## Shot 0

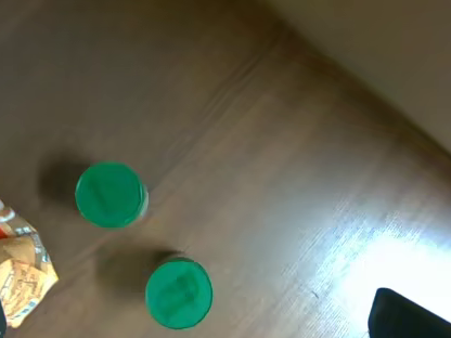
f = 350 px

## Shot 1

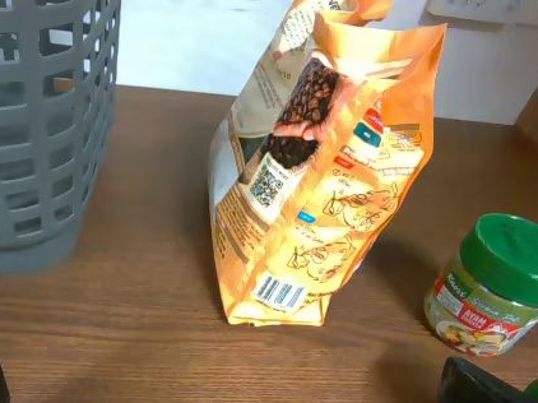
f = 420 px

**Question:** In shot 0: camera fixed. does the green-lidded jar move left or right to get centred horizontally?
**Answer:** Right

